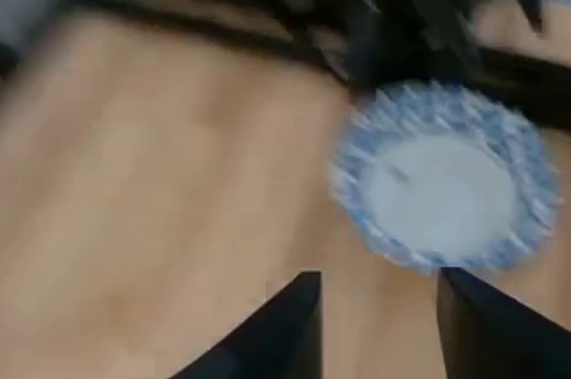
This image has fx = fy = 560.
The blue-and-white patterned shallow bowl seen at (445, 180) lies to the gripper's right.
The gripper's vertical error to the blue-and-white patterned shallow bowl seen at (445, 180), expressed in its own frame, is 10.2 centimeters down.
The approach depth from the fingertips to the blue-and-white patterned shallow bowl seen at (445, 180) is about 38.2 centimeters.
